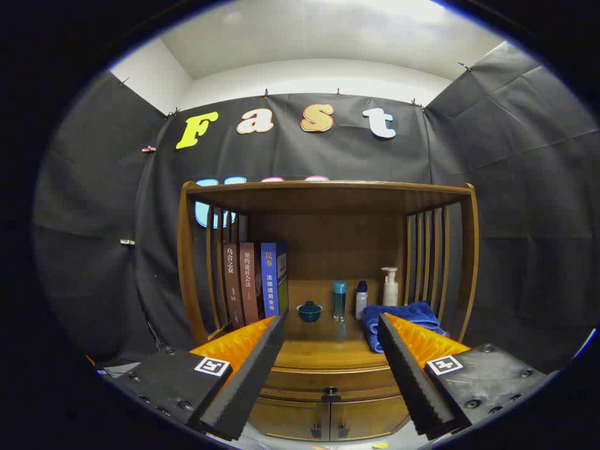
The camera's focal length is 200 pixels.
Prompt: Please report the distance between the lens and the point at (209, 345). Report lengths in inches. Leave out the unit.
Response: 3.4

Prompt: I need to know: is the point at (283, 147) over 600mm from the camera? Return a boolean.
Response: true

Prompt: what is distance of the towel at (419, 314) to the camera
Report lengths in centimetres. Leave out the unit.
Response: 37.2

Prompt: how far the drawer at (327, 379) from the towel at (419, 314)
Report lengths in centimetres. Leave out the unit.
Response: 27.2

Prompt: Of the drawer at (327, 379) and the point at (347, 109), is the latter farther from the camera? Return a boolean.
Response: true

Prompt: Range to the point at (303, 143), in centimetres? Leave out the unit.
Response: 114.1

